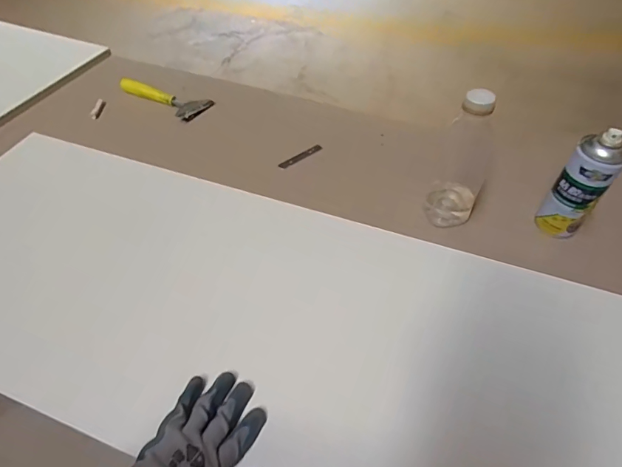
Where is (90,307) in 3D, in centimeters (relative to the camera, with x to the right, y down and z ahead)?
(-49.4, 16.6, 93.1)

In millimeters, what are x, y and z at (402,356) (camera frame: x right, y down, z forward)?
(131, 175, 591)

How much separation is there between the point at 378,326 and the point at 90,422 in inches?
29.10

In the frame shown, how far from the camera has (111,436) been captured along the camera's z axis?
97.6 centimetres

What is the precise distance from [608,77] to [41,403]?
2.875 meters

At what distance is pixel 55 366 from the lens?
0.894m

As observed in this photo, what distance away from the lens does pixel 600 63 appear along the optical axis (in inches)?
90.87

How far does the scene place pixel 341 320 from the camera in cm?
66.4

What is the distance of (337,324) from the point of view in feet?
2.190

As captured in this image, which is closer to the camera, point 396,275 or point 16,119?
point 396,275

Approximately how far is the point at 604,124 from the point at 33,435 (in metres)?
3.028

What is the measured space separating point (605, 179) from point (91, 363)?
1044 millimetres

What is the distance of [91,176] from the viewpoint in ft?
2.862

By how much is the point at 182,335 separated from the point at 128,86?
61.7 cm

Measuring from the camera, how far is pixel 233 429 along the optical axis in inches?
18.15

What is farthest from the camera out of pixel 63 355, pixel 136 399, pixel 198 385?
pixel 136 399

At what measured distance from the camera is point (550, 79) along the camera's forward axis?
2.461 metres

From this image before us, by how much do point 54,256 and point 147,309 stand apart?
26.3cm

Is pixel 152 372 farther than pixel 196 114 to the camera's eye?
Yes

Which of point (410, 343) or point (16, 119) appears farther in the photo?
point (16, 119)

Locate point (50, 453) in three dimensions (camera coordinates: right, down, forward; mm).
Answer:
(-859, 725, 1372)

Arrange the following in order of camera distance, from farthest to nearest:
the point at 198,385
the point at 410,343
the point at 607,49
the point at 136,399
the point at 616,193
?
the point at 607,49 > the point at 136,399 > the point at 616,193 > the point at 410,343 > the point at 198,385

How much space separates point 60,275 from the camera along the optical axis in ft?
2.887
